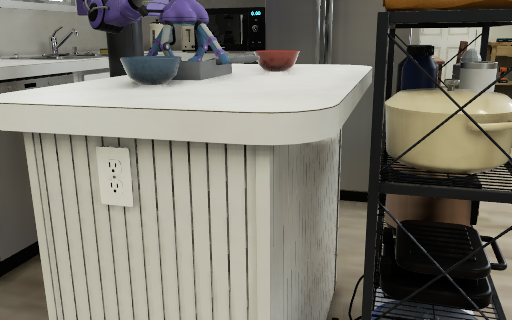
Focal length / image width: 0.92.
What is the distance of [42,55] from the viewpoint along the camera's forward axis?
283.8cm

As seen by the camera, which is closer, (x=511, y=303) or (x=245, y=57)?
(x=245, y=57)

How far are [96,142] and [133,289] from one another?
307 mm

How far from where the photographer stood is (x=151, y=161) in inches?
34.18

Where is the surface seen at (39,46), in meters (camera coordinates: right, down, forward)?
(-1.362, -0.714, 2.965)

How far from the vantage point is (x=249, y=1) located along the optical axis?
3593 millimetres

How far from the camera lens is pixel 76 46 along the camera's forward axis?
3301mm

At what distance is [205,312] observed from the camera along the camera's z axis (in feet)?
3.009

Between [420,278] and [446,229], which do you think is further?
[446,229]

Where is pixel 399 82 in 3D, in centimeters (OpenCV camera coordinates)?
(44.2, -23.9, 145.2)

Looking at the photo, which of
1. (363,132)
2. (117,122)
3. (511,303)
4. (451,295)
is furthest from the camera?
(363,132)

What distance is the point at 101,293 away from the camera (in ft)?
3.223

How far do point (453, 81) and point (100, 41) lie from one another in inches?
121.53

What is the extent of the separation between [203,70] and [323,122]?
576mm

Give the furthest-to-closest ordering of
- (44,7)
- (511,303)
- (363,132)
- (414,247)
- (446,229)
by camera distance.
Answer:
(44,7)
(363,132)
(511,303)
(446,229)
(414,247)

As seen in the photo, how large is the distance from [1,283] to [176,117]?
1.725 m

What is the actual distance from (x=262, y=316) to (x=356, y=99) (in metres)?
0.546

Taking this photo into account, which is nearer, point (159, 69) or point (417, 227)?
point (159, 69)

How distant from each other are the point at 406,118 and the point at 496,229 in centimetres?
190.5

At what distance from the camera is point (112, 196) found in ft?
2.972

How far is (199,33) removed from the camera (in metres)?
1.338

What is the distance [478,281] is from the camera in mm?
1109

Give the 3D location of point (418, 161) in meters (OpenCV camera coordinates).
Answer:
(0.340, 0.003, 0.988)
